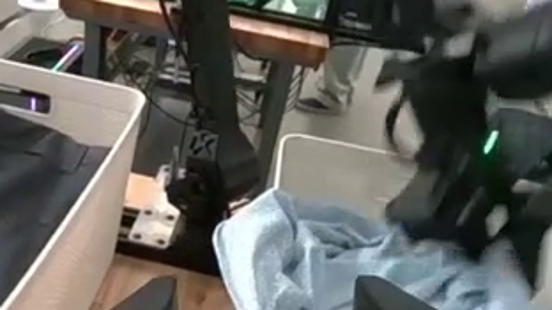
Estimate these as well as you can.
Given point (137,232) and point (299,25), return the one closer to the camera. point (137,232)
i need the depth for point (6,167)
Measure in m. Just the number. 0.508
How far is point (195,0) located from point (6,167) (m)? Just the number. 0.251
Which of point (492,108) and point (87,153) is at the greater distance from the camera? point (87,153)
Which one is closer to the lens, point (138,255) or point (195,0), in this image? point (195,0)
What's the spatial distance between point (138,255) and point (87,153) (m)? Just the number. 0.224
